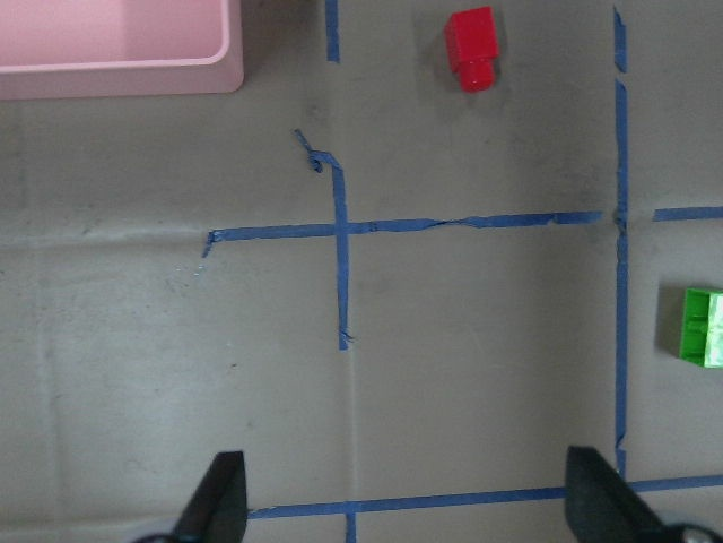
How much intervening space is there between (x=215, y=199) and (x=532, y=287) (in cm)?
27.5

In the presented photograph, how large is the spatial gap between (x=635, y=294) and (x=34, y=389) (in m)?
0.51

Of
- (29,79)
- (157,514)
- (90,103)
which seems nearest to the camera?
(29,79)

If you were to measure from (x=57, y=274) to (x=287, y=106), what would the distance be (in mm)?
233

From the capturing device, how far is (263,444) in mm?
448

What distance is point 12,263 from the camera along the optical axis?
0.43m

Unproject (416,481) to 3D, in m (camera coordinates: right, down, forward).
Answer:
(0.046, 0.182, 0.456)

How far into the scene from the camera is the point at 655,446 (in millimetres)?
464

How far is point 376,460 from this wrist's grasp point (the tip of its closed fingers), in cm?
31.2

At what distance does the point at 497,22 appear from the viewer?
428 mm

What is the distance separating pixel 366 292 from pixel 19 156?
0.30 metres

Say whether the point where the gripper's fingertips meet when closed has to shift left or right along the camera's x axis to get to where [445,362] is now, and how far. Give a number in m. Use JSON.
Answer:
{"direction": "right", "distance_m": 0.058}

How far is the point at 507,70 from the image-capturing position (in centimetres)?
43.2

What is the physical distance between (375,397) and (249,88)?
276 mm

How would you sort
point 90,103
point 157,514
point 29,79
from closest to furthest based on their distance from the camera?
point 29,79, point 90,103, point 157,514

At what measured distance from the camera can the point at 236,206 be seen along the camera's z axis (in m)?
0.43

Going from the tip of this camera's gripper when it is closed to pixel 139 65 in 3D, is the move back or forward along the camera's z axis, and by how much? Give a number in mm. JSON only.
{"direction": "forward", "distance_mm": 159}

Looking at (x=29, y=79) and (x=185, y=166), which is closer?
(x=29, y=79)

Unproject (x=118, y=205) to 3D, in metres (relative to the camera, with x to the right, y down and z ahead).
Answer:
(-0.200, -0.054, 0.427)

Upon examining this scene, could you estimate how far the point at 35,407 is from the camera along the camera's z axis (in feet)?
1.43

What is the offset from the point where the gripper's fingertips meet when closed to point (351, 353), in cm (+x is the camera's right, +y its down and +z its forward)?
(-2.2, 1.2, 28.5)

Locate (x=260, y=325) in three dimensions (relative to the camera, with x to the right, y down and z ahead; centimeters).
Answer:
(-8.7, 4.5, 44.0)

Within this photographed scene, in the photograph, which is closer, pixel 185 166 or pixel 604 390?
pixel 185 166

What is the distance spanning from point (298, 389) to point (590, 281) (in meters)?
0.27

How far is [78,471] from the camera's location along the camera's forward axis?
44.2 centimetres

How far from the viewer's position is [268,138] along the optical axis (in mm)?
428
